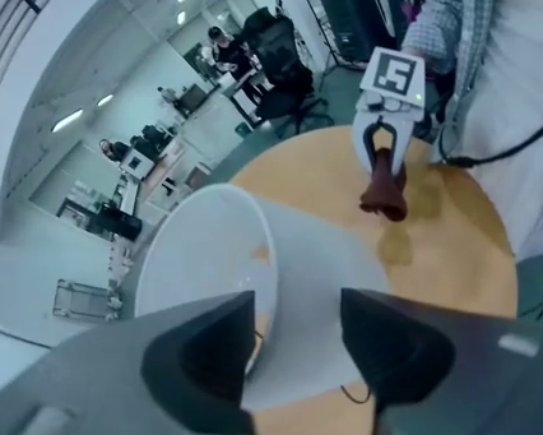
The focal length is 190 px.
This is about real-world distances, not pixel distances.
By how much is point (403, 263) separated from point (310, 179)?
33.9 centimetres

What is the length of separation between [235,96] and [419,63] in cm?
241.7

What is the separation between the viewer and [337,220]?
44.5 centimetres

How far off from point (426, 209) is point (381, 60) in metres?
0.304

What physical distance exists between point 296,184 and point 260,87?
2.086 meters

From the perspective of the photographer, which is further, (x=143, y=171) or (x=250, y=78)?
(x=143, y=171)

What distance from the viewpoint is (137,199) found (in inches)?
176.24

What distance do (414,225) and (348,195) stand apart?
17.3 cm

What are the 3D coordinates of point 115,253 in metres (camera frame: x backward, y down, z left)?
(-3.286, 0.756, 3.087)

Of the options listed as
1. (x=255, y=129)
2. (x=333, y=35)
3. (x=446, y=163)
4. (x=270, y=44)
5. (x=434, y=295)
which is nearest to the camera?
(x=434, y=295)

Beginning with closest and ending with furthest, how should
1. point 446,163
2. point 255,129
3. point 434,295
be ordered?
point 434,295 < point 446,163 < point 255,129

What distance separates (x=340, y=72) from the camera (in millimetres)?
1809

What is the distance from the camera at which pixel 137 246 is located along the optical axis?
139.48 inches

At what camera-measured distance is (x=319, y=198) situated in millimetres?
502

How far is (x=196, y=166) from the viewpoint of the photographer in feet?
8.636

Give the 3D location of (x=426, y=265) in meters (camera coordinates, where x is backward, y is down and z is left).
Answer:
(-0.296, 0.100, -0.290)

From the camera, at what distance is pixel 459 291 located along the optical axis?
24.2 centimetres

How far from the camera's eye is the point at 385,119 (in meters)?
0.236

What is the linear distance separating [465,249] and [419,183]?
6.90 inches

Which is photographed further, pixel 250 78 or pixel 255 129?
pixel 255 129

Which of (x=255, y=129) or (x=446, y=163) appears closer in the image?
(x=446, y=163)

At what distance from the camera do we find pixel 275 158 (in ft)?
2.265

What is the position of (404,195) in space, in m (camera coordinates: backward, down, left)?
(-0.368, -0.044, -0.297)
